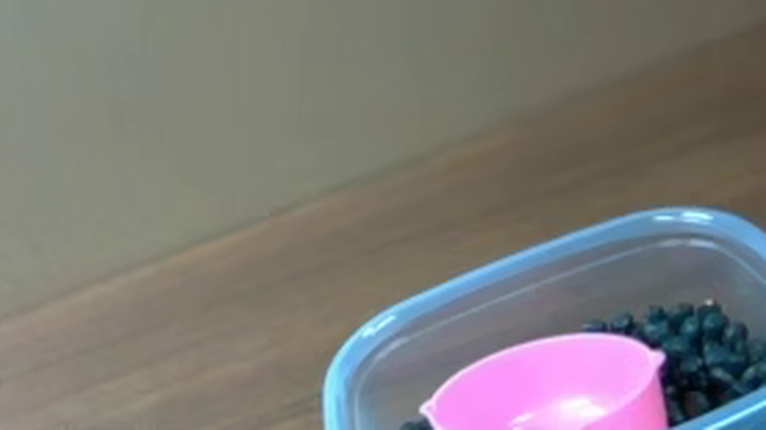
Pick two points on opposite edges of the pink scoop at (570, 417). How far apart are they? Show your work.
Physical size ~ 7.3 cm
Endpoints: (428, 417), (664, 417)
Size in the image = 664 - 428 = 236 px
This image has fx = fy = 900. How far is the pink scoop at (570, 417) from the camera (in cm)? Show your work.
Distance from the camera = focal length * physical size / size in the image = 900 * 7.3 / 236 = 27.8 cm
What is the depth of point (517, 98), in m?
0.63
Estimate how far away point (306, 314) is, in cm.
50.8
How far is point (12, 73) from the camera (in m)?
0.59
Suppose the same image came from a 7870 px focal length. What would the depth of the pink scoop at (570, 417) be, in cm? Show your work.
Distance from the camera = focal length * physical size / size in the image = 7870 * 7.3 / 236 = 243.4 cm
